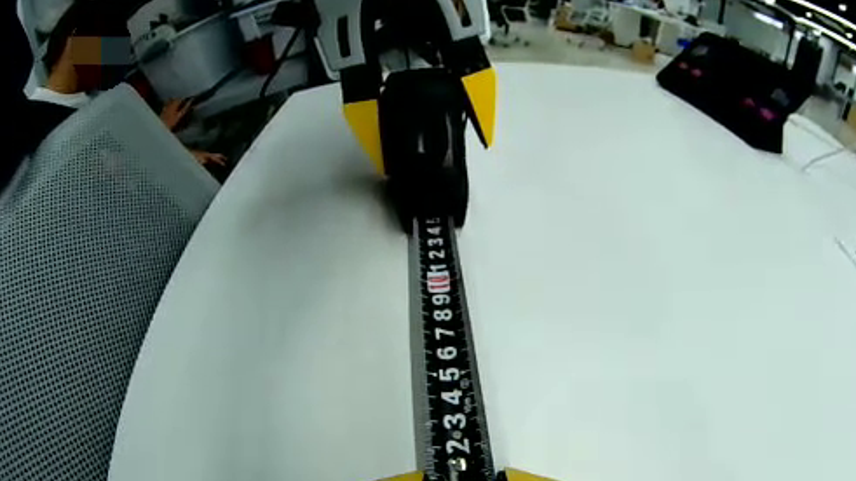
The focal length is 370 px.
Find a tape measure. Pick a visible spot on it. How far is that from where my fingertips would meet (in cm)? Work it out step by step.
Where the fingertips would meet: at (475, 458), depth ≈ 12.5 cm
Tape measure: at (457, 466), depth ≈ 11.8 cm
Forward = object depth - fingertip depth = 11.8 - 12.5 = -0.7 cm
Right of the fingertips ≈ -0.6 cm
Down from the fingertips ≈ -0.1 cm
Total distance = √(forward² + right² + down²) = √((-0.7)² + (-0.6)² + (-0.1)²) = 0.9 cm
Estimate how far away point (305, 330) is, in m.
0.175
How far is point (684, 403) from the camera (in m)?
0.141
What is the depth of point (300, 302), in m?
0.187
